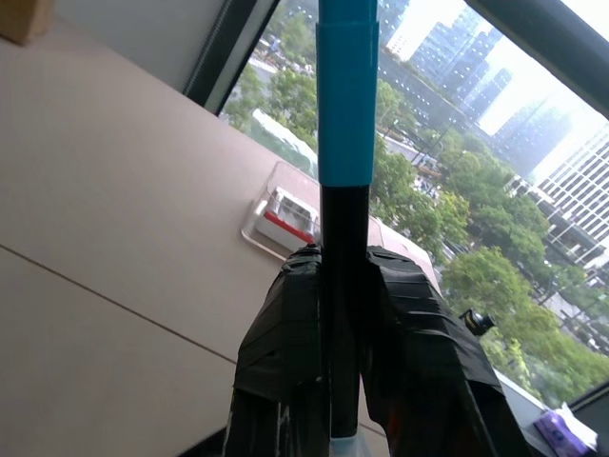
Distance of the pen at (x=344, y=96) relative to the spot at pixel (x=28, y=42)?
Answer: about 55.9 cm
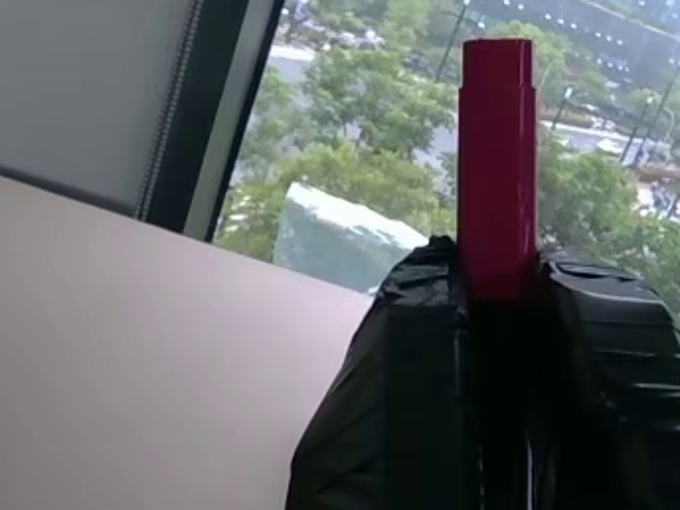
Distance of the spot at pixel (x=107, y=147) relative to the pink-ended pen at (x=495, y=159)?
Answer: about 80.7 cm
